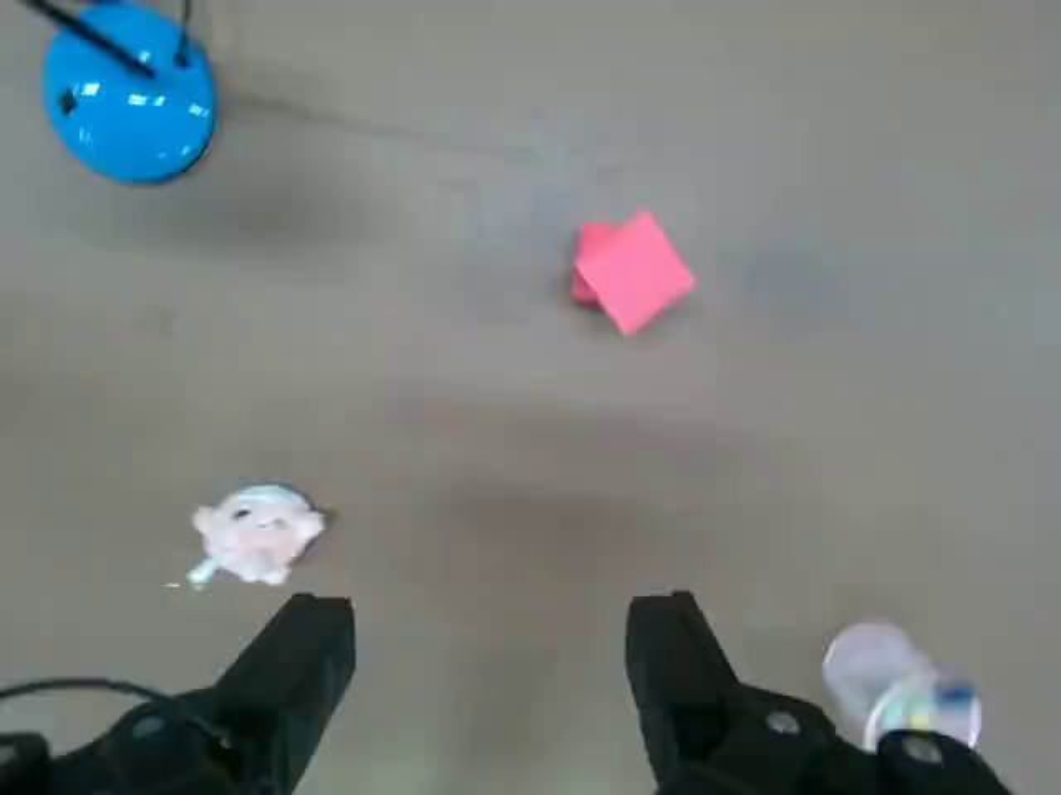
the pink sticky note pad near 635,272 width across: 6 cm
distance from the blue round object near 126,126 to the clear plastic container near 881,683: 79 cm
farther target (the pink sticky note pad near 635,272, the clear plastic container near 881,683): The clear plastic container
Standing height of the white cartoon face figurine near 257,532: 9 cm
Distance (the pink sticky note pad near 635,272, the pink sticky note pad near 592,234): 10 cm
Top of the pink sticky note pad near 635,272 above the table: 12 cm
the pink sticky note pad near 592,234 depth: 52 cm
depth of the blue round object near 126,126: 53 cm
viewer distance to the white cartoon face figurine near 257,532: 53 cm
